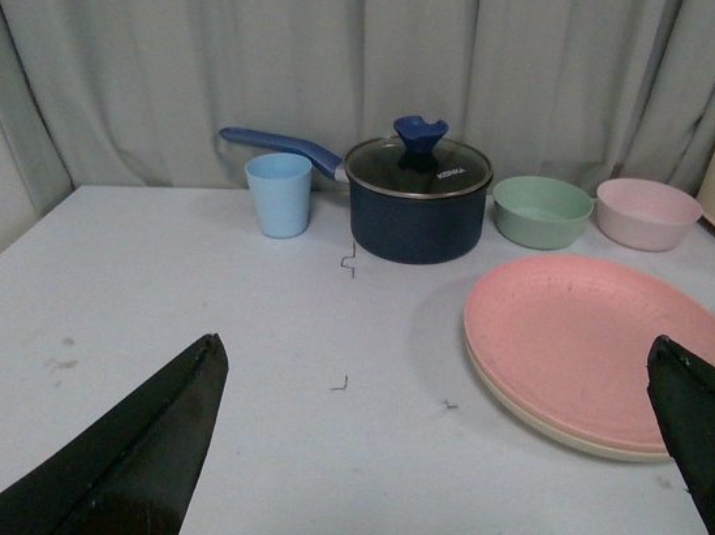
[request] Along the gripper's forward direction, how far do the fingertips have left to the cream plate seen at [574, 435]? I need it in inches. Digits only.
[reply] 6.3
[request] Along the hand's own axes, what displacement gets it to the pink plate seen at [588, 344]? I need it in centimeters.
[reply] right by 17.7, then down by 24.9, then forward by 27.1
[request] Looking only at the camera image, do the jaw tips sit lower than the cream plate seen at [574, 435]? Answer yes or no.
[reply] No
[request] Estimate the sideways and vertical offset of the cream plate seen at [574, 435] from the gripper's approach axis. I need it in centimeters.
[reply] right by 12.6, then down by 23.0
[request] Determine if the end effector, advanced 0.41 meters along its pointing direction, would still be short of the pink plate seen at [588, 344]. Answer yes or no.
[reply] No
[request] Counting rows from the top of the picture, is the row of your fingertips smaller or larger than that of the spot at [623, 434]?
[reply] Smaller
